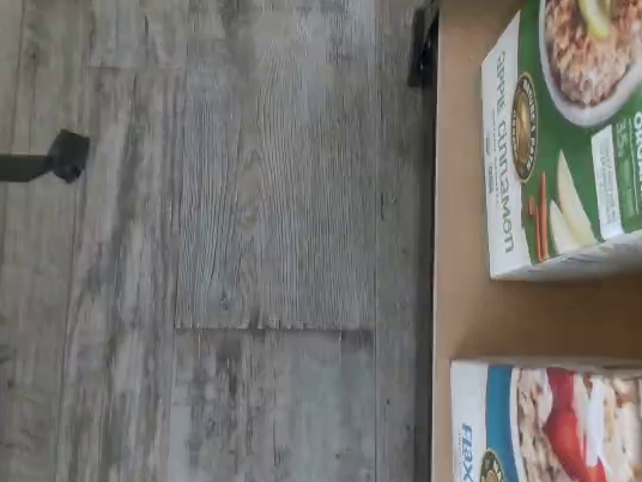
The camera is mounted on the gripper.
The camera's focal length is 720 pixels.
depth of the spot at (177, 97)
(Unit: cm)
50.7 cm
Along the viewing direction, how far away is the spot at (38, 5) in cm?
51.8 cm
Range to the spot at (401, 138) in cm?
50.4 cm
